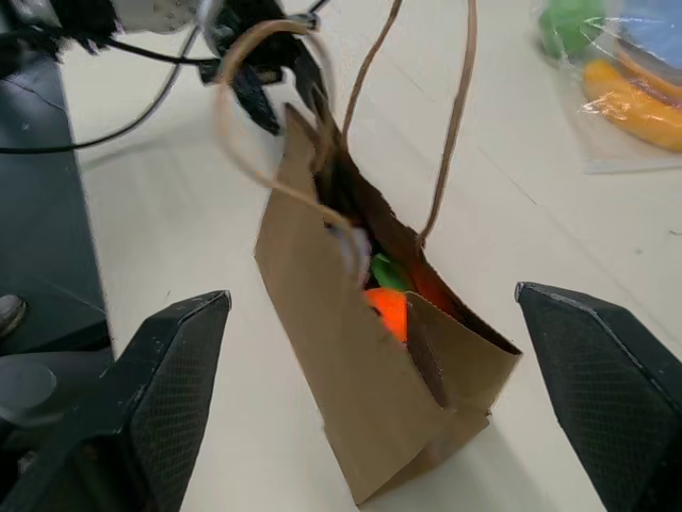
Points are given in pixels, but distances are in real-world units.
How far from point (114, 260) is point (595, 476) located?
371mm

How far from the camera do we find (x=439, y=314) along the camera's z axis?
0.523 feet

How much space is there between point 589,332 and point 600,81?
0.509 meters

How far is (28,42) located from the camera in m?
0.297

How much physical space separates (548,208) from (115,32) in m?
0.396

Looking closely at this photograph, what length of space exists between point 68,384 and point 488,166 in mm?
486

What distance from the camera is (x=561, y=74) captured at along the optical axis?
501mm

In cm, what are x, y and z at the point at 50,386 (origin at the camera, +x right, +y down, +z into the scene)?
(-29.4, 13.4, 42.8)

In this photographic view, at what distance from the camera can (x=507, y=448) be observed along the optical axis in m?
0.257

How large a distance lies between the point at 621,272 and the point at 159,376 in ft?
1.276

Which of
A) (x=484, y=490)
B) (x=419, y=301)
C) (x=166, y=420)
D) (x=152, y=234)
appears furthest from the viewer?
(x=152, y=234)

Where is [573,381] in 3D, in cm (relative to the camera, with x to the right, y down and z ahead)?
(4.5, 2.4, 8.0)

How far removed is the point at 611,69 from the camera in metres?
0.460

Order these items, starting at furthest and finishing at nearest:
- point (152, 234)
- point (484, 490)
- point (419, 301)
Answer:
point (152, 234) > point (484, 490) > point (419, 301)

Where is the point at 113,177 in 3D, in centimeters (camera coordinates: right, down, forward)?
(-21.5, -7.7, 40.3)

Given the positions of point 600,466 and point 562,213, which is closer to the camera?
point 600,466

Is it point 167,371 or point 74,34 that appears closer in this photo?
point 167,371

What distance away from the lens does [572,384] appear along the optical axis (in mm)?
80

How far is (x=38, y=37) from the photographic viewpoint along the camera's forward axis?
29.9 cm

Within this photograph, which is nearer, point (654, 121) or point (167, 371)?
point (167, 371)

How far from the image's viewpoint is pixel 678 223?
0.376 m

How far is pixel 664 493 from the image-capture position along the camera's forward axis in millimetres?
63

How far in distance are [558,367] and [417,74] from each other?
45.9 centimetres
